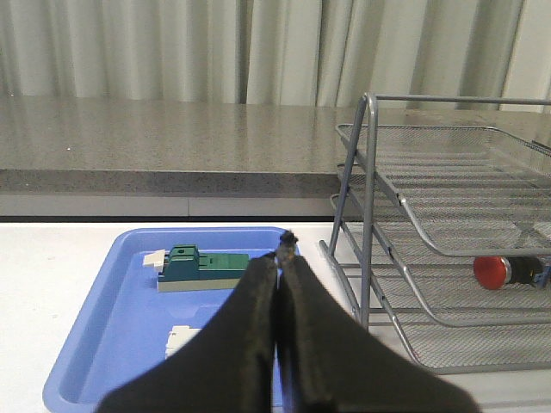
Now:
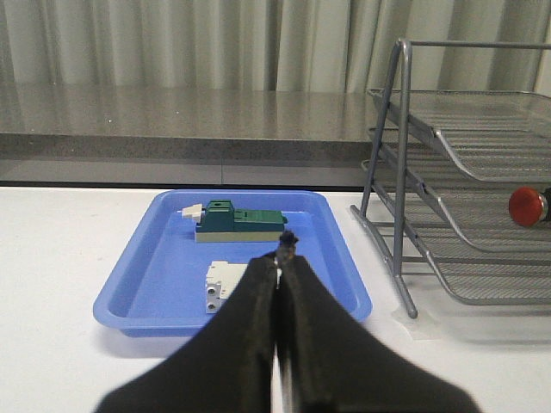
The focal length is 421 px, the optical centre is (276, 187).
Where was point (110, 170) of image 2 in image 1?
[69, 204]
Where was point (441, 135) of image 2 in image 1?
[405, 203]
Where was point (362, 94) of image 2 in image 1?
[333, 108]
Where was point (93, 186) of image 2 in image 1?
[51, 220]
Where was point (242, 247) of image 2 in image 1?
[207, 296]
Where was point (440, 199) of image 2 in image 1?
[405, 268]
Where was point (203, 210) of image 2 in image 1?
[166, 257]
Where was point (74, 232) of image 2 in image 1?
[28, 282]
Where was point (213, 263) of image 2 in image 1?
[174, 329]
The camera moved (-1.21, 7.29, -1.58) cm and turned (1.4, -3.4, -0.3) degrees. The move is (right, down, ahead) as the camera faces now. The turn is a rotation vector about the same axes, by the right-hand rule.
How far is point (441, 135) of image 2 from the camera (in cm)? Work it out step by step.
Same point in image 1: (405, 203)
Lens distortion: small
Corrected for the turn = (405, 203) rotated by (-1.4, 3.4, 0.3) degrees = (433, 215)
Shift in y = 215 − 135 = 80 px
Pixels from centre = 215 − 187 = 28 px
Depth = (focal length × move down − pixels from centre × move ahead) / shift = (421 × 7.29 − 28 × (-1.58)) / 80 = (3069.09 − (-44.24)) / 80 = 3113.33 / 80 = 38.9 cm
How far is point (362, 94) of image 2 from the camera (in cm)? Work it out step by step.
Same point in image 1: (333, 108)
Lens distortion: small
Corrected for the turn = (333, 108) rotated by (-1.4, 3.4, 0.3) degrees = (359, 118)
Shift in y = 118 − 94 = 24 px
Pixels from centre = 118 − 187 = -69 px
Depth = (focal length × move down − pixels from centre × move ahead) / shift = (421 × 7.29 − (-69) × (-1.58)) / 24 = (3069.09 − 109.02) / 24 = 2960.07 / 24 = 123.3 cm
